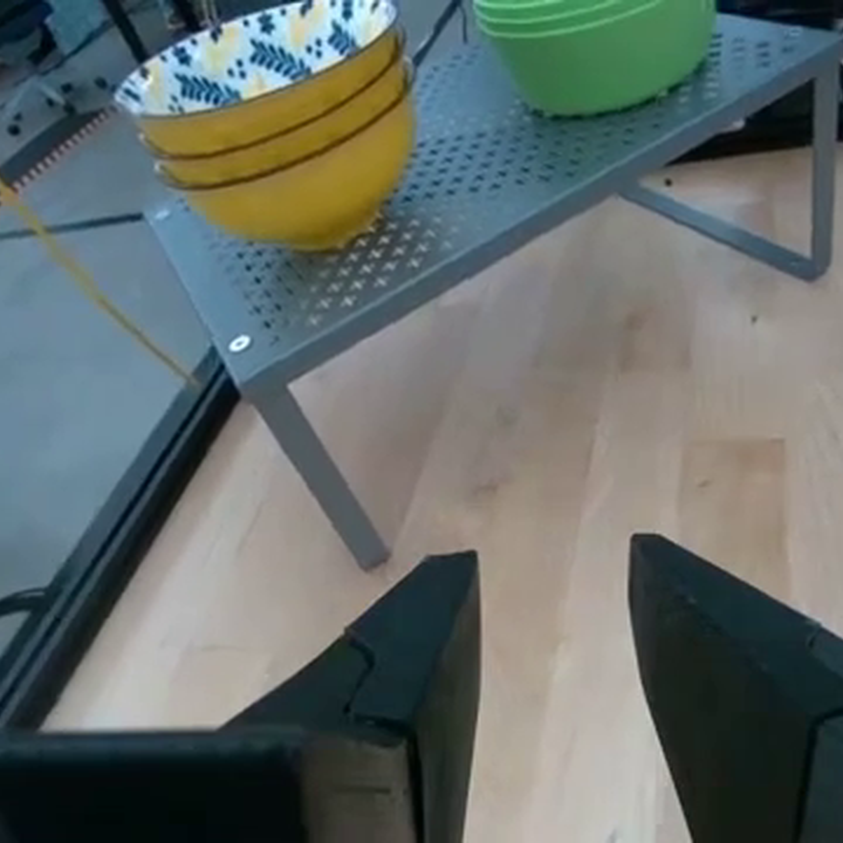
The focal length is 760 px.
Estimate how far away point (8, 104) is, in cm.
435.4
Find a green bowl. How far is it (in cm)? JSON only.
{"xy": [591, 69], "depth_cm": 33.4}
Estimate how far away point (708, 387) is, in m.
0.40
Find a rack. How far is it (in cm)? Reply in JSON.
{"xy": [511, 172], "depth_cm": 34.3}
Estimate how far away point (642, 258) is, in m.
0.49
